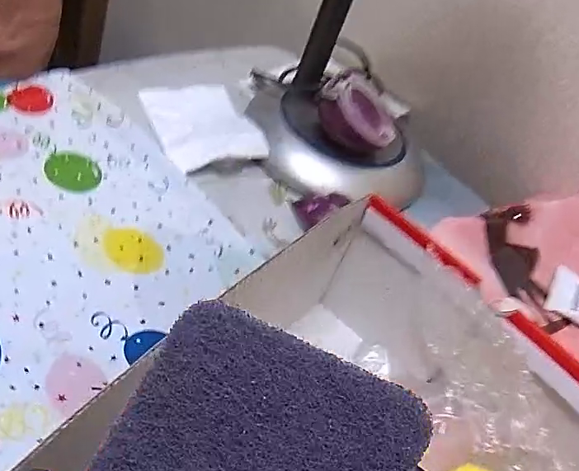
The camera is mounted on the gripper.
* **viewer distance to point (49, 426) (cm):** 32.7
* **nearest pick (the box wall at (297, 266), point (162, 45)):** box wall at (297, 266)
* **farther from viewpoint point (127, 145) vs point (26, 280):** point (127, 145)
